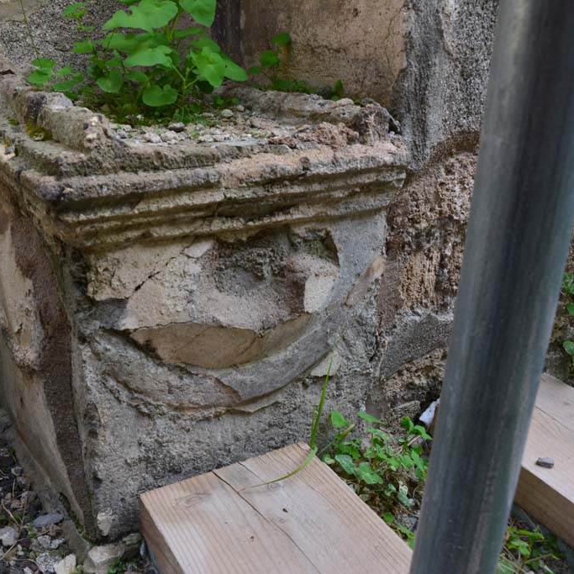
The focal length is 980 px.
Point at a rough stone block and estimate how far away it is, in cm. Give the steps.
Pixel: (174, 287)
Edges: (2, 380), (404, 159)
Apparent span = sqrt((404 - 2)^2 + (380 - 159)^2) = 459 px
Physical span: about 61.3 cm
Depth = focal length * physical span / apparent span = 980 * 61.3 / 459 = 130.9 cm
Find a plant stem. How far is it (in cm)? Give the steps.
Pixel: (320, 406)
Edges: (310, 449), (332, 355)
Apparent span = sqrt((332 - 310)^2 + (449 - 355)^2) = 97 px
Physical span: about 14.0 cm
Depth = focal length * physical span / apparent span = 980 * 14.0 / 97 = 141.4 cm
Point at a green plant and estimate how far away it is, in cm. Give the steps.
Pixel: (380, 462)
Edges: (330, 421), (418, 490)
Apparent span = sqrt((418 - 330)^2 + (490 - 421)^2) = 112 px
Physical span: about 16.5 cm
Depth = focal length * physical span / apparent span = 980 * 16.5 / 112 = 144.4 cm
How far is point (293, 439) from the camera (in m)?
1.44
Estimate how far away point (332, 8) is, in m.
1.41
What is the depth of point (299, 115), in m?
1.39
